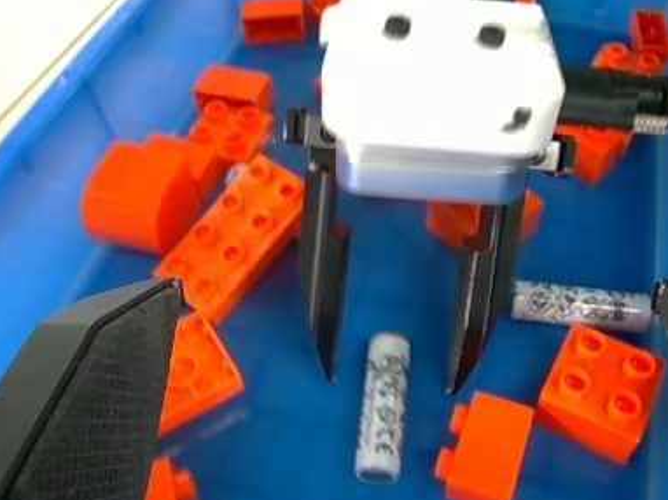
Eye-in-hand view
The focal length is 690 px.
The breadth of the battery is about 1.3 centimeters.
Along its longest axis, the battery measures 4.5 centimeters.
